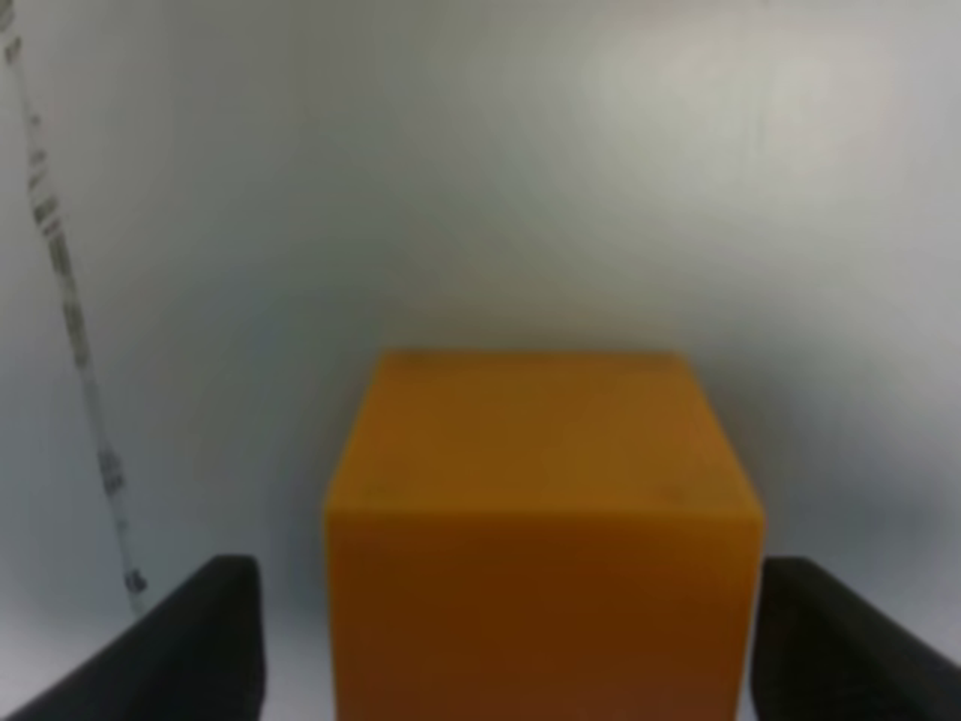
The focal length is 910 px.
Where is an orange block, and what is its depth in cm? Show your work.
Pixel: (541, 526)
Opposite edges: (326, 536), (760, 536)
Size in pixels = 760 - 326 = 434 px
Physical size ≈ 4.3 cm
Depth = focal length * physical size / size in pixels = 910 * 4.3 / 434 = 9.0 cm
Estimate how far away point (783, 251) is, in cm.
11.7
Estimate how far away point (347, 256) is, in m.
0.119
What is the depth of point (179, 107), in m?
0.112
